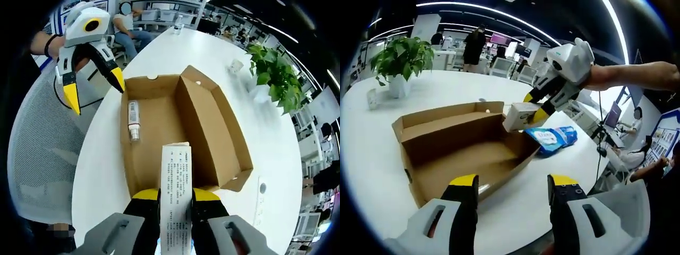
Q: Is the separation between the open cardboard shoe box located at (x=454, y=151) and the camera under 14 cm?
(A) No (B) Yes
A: (A)
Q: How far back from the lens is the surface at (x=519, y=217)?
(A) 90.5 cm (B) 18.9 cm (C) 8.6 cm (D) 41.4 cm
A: (B)
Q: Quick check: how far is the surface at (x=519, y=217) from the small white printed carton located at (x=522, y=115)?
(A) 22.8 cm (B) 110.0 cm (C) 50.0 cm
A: (A)
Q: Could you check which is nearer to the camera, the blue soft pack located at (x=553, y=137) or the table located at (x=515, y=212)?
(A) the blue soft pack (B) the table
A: (B)
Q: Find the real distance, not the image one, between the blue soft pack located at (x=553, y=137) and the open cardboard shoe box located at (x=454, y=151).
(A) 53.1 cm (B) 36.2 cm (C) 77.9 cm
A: (B)
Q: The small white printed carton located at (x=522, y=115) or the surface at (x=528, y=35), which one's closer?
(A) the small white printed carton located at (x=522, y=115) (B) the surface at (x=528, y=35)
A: (A)
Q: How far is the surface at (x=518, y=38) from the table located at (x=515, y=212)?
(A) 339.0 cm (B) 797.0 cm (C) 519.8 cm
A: (B)
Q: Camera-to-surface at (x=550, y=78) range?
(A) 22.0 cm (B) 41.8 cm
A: (A)
